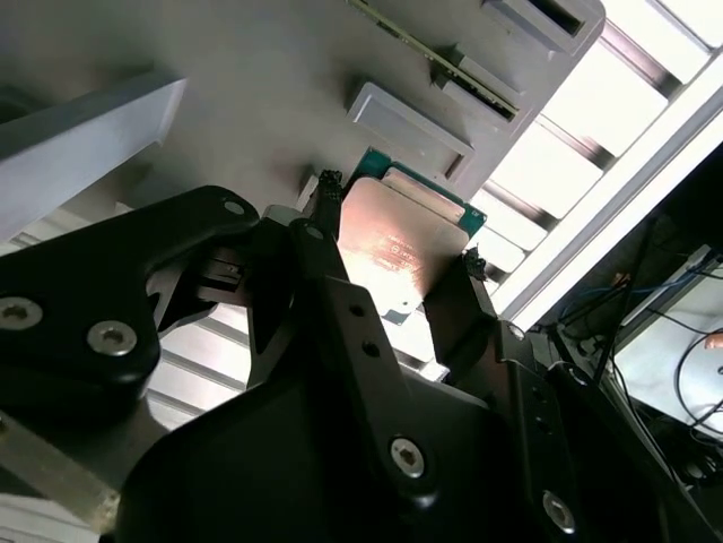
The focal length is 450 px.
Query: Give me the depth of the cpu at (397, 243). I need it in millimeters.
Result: It's roughly 144 mm from the lens.
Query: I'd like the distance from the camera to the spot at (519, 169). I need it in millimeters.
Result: Approximately 222 mm.
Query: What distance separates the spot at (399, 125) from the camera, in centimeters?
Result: Depth: 19.4 cm.
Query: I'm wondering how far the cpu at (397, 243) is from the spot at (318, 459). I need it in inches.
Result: Just about 3.5 in.
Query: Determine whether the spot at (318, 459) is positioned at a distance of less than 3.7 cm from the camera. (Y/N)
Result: N
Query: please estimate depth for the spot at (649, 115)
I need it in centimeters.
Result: 20.8 cm, roughly.
